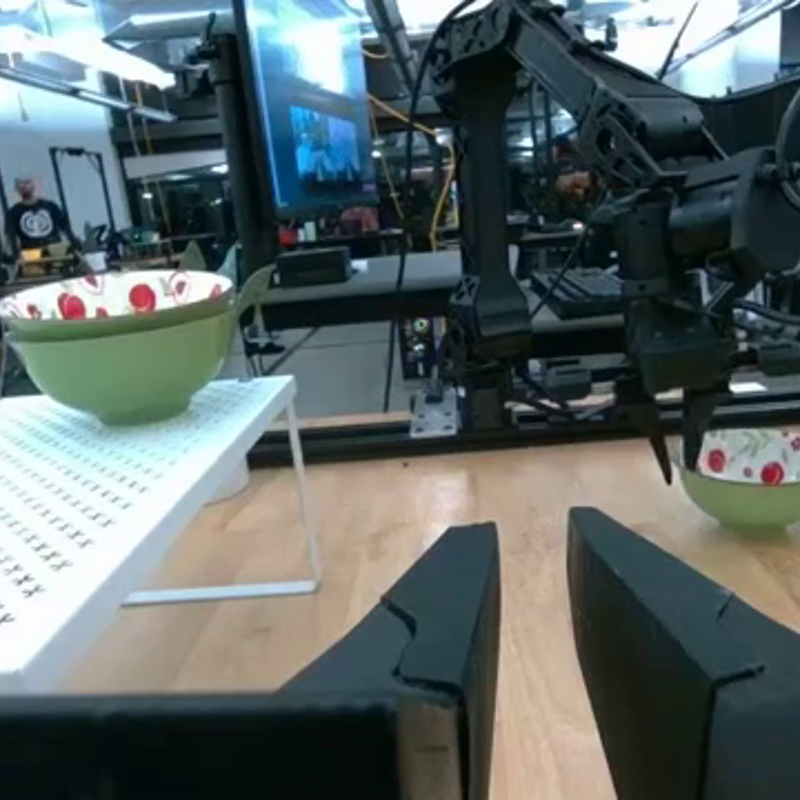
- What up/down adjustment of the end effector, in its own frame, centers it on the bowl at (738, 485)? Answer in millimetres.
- 161 mm down
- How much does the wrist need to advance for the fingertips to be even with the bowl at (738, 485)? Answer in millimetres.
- 344 mm
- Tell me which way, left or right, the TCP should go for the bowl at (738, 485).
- Right
